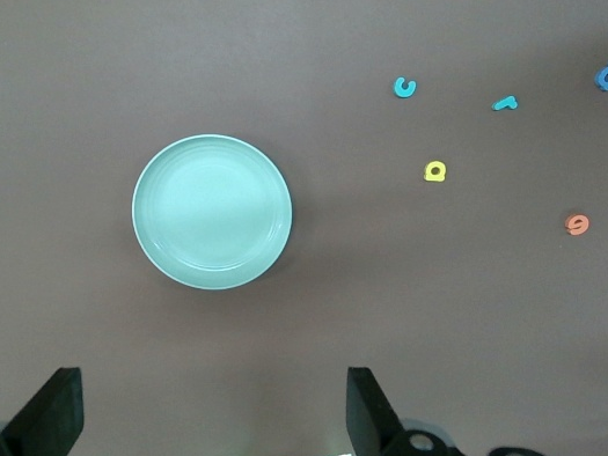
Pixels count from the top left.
Gripper needs to face the green plate at column 213, row 212. What's the shift across and up/down?
left: 0.030 m; up: 0.020 m
Tell me the distance from the viewpoint to the green plate at column 213, row 212.
around 0.576 m
